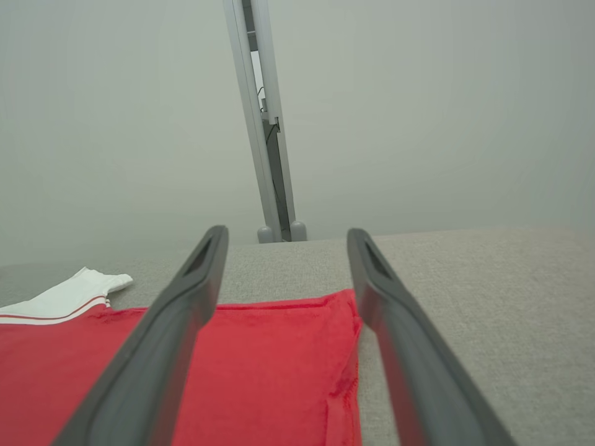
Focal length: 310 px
Work out how far pixel 280,354 is from the camera's viewpoint. Tell me briefly. -> In this image, the depth of pixel 280,354 is roughly 0.231 metres.
What distance is there between pixel 461,291 and pixel 280,354? Tell me briefly. -> As the crow flies, pixel 461,291 to pixel 280,354 is 0.181 metres.
Please tell me the depth of pixel 70,161 as seen from the camera. Tell me briefly. -> Pixel 70,161 sits 0.724 metres from the camera.
How far from pixel 338,355 is pixel 507,235? Tell me briefly. -> Pixel 507,235 and pixel 338,355 sit about 0.292 metres from each other.
So how far away from us is pixel 33,347 in this picture? Tell me briefly. -> The range from the camera to pixel 33,347 is 0.273 metres.
